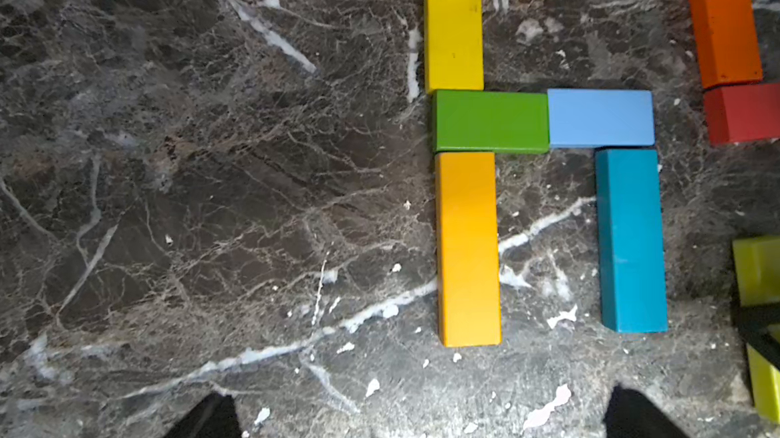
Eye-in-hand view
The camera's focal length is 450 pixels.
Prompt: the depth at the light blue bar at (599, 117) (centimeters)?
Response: 24.3 centimeters from the camera.

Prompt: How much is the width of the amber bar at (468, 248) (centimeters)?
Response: 3.1 centimeters or so.

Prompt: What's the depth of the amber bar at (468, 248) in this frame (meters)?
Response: That's 0.227 meters.

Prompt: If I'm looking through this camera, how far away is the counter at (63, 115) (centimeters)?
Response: 22.4 centimeters from the camera.

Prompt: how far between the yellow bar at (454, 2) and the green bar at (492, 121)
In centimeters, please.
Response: I'd say 6.3 centimeters.

